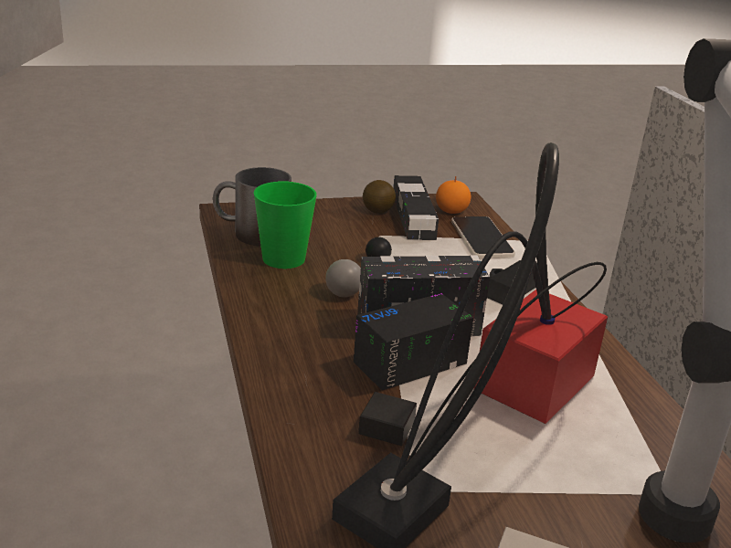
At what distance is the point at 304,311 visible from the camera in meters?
1.14

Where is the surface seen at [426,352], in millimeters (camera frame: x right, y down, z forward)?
(72, 93, 1004)

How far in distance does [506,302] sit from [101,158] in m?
3.39

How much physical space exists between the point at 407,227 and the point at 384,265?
0.956 ft

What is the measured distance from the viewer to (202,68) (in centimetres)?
524.2

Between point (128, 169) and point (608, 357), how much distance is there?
3.01 metres

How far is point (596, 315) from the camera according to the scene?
1004 mm

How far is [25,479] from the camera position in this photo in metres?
1.98

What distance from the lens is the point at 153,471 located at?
6.666 ft

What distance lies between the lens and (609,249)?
3.31 meters

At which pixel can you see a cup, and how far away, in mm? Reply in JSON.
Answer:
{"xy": [284, 222], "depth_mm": 1201}

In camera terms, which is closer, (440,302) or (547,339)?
(547,339)

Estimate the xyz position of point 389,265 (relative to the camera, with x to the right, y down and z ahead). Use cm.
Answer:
(3.1, -1.1, 108.4)

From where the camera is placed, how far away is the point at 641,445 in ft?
3.07

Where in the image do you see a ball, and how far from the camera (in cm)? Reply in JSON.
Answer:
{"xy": [378, 196], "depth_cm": 141.1}

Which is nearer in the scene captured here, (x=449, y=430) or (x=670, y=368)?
(x=449, y=430)

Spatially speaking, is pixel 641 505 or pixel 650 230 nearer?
pixel 641 505

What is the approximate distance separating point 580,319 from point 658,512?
0.849ft

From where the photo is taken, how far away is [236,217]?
1.31 meters
